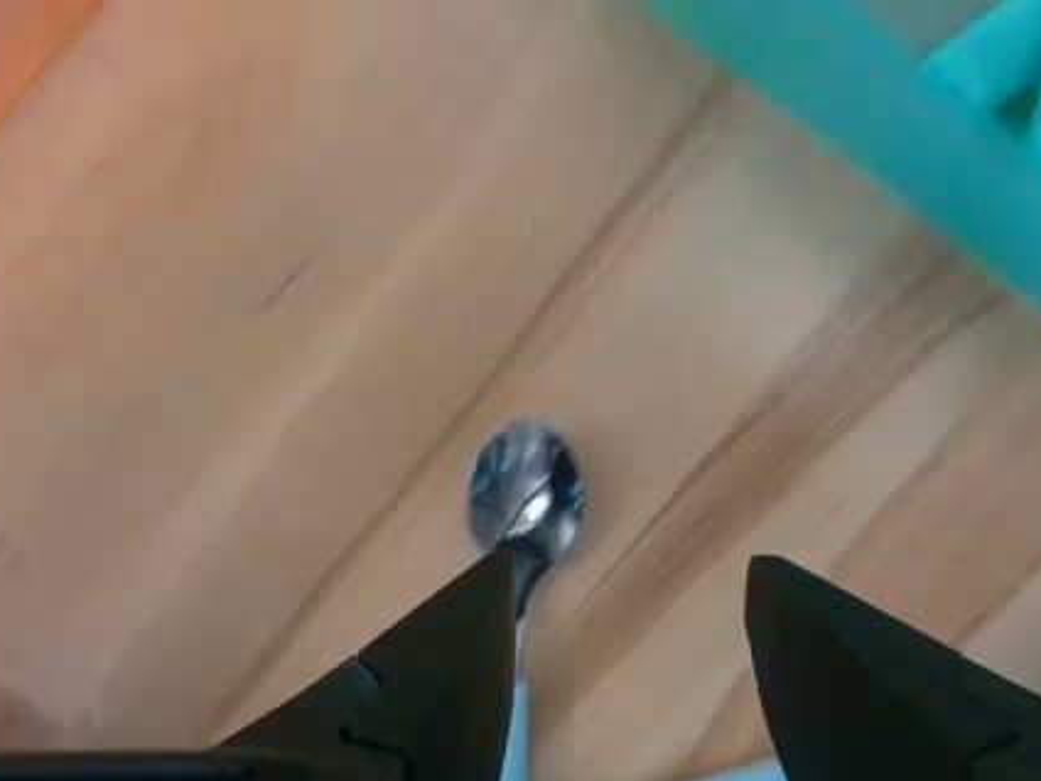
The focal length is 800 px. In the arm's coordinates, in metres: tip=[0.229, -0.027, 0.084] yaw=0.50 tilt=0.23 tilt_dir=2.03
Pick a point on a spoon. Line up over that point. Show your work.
Spoon: pixel (524, 487)
Going straight down, the gripper lands at: (599, 481)
Gap right in the image ≈ -0.018 m
Gap up in the image ≈ 0.000 m
Image right, in the arm's axes = (cos(yaw), sin(yaw)) = (cos(0.50), sin(0.50)) = (0.878, 0.479)
Image up, in the arm's axes = (-sin(yaw), cos(yaw)) = (-0.479, 0.878)
Move = gap right × image right + gap up × image up = -0.018 × (0.878, 0.479) + 0.000 × (-0.479, 0.878) = (-0.016, -0.009) m
Target = tip + move = (0.229, -0.027) + (-0.016, -0.009) = (0.213, -0.036) m
Length of the move = √((-0.016)² + (-0.009)²) = 0.018 m
Lined up before the move (within 0.02 m)? 0.018 < 0.02, so yes
